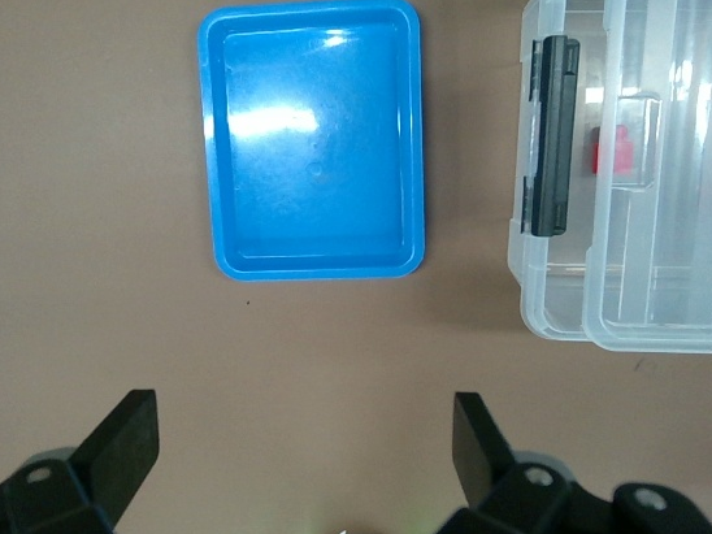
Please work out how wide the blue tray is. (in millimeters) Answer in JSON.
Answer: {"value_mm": 262}
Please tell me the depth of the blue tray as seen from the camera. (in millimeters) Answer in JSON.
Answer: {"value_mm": 630}
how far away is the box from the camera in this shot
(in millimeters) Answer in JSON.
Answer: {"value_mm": 475}
